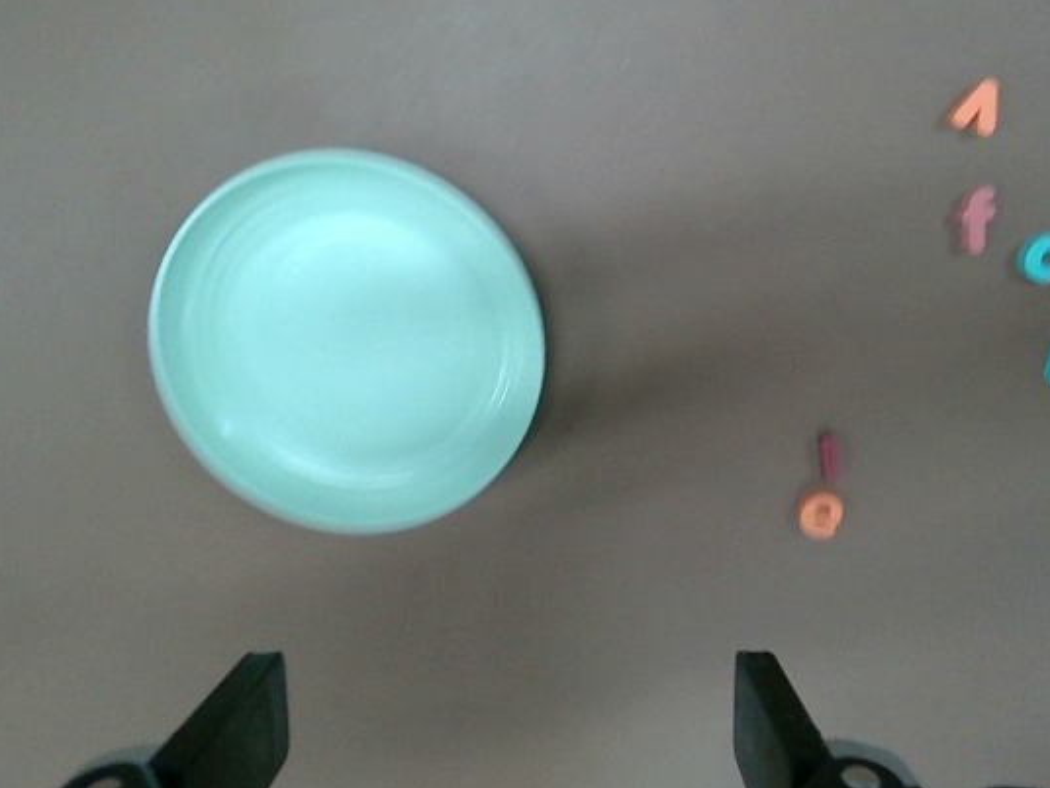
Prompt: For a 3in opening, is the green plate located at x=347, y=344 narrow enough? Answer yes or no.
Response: no

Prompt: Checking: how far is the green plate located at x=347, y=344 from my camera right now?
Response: approx. 15.8in

